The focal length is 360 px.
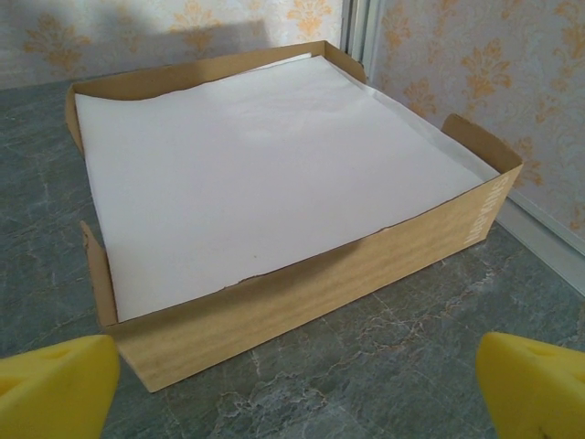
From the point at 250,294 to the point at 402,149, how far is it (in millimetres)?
134

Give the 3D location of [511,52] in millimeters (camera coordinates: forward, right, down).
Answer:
(306, 186, -142)

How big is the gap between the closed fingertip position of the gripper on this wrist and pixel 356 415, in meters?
0.080

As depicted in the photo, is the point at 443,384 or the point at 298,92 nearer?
the point at 443,384

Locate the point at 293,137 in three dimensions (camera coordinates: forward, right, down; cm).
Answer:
(22.5, -0.1, -5.0)

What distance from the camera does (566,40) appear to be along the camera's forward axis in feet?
0.873

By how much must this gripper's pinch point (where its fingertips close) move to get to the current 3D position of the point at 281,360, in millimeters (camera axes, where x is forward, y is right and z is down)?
(74, -7, 33)

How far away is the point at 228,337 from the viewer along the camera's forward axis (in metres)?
0.153

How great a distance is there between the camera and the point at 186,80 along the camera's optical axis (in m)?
0.276

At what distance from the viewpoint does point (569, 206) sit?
294mm

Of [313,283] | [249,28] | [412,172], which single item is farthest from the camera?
[249,28]

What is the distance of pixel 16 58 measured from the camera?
0.358m

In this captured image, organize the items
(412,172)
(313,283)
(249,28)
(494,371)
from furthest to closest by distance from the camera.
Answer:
(249,28) → (412,172) → (313,283) → (494,371)

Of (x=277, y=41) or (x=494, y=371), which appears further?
(x=277, y=41)

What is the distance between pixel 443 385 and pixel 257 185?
0.436ft

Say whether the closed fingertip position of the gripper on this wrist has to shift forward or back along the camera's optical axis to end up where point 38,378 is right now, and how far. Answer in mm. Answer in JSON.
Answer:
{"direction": "back", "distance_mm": 25}

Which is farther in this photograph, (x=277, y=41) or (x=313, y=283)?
(x=277, y=41)

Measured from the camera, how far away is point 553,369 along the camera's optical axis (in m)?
0.070

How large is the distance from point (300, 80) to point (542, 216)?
0.693ft

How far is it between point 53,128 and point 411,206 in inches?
12.29

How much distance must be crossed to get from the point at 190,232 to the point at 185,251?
12mm

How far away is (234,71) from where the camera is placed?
288 millimetres

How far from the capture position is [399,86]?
17.67 inches

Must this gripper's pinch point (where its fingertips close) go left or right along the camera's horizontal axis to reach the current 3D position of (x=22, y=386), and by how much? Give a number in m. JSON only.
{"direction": "left", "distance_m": 0.051}

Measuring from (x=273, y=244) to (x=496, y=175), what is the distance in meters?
0.131

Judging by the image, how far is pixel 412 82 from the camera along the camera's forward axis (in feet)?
1.400

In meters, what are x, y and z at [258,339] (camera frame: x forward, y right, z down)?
(0.167, -0.018, 0.058)
